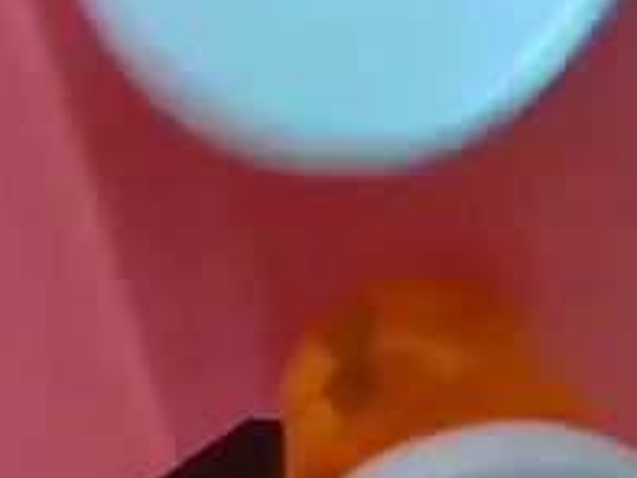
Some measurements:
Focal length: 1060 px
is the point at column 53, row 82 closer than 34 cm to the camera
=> yes
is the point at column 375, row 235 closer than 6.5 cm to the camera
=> no
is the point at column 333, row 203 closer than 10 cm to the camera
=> no
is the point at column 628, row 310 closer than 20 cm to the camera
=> yes
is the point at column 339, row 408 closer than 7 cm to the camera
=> no
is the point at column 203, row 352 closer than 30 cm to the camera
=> yes
